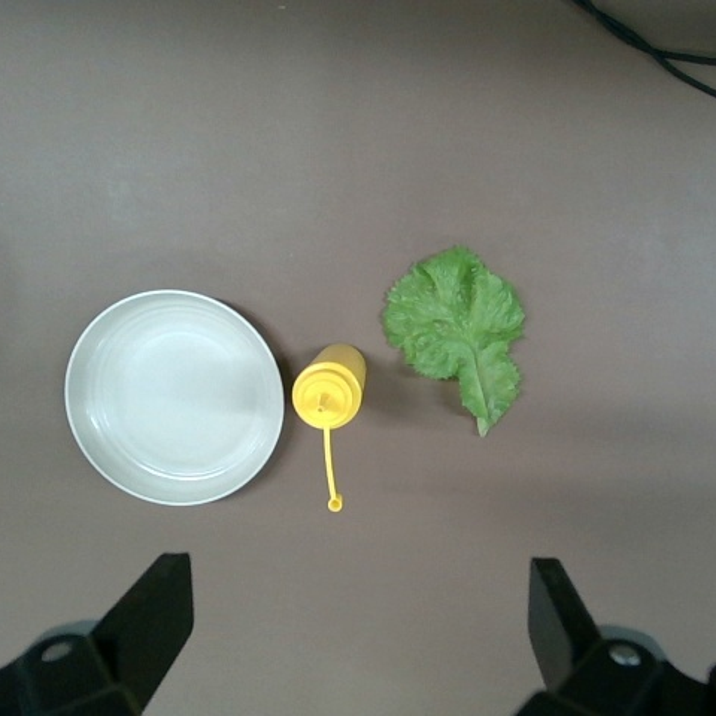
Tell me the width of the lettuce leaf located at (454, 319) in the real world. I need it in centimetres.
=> 14.1
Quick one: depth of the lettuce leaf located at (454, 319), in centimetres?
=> 51.6
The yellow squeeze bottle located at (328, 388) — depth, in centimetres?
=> 38.6
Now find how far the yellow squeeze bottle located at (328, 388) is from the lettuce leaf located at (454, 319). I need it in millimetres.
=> 170
